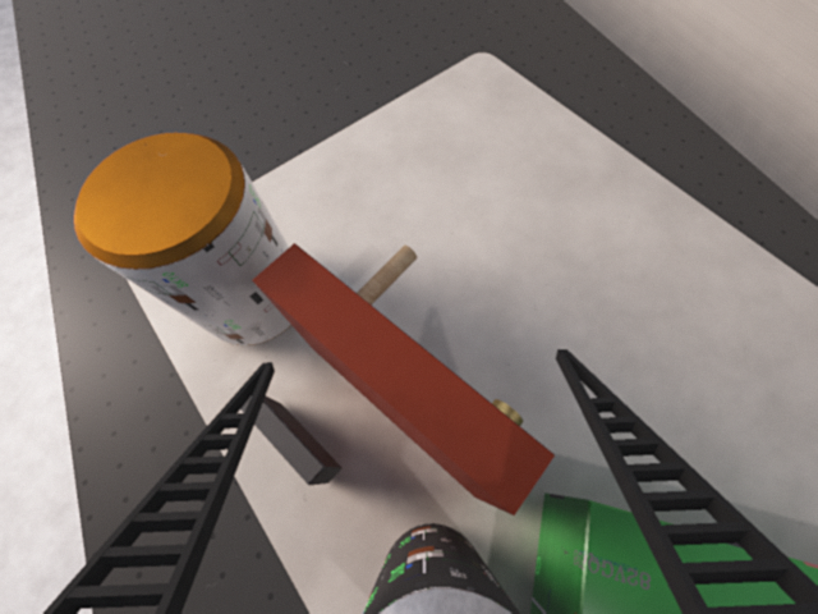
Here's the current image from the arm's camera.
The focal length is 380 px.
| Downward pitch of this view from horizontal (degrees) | 66 |
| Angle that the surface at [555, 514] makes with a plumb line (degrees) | 0 |
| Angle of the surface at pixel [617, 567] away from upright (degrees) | 90 |
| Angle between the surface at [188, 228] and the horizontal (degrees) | 1 |
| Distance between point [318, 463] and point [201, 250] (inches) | 4 |
